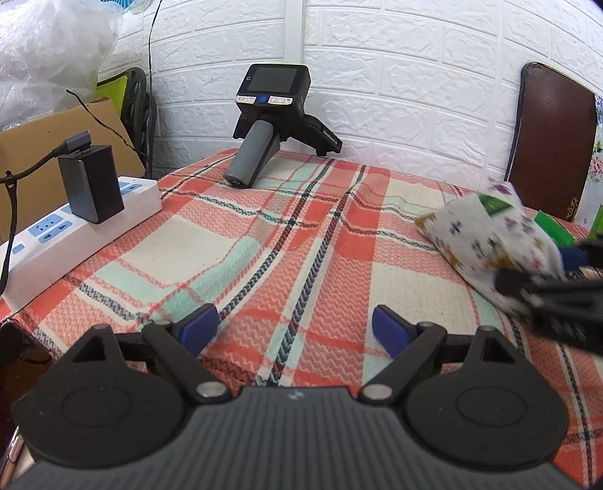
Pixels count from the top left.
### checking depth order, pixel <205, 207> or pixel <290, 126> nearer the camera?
Pixel <205, 207>

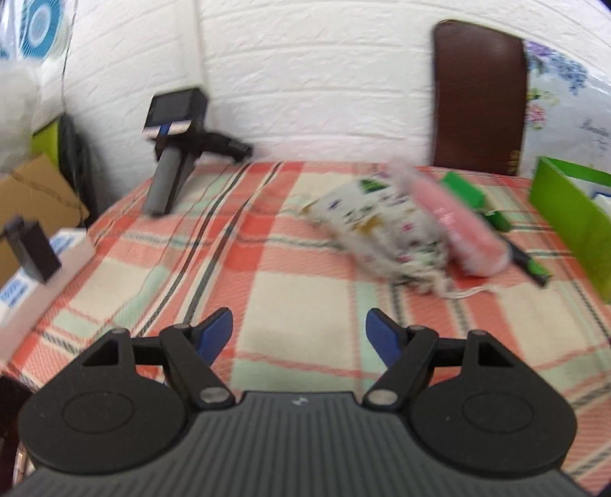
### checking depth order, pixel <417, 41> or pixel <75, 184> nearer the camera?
Pixel <417, 41>

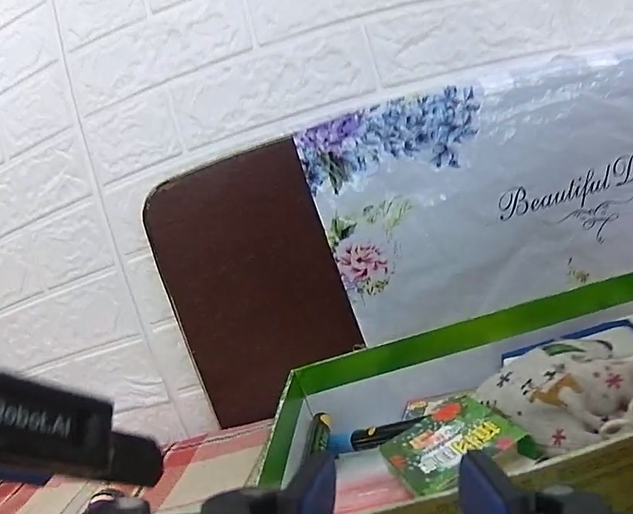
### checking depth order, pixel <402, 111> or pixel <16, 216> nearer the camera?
Pixel <402, 111>

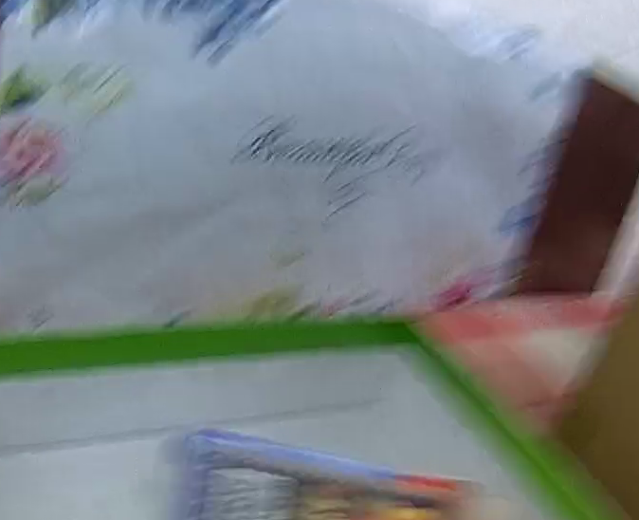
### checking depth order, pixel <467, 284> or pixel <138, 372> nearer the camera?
Pixel <138, 372>

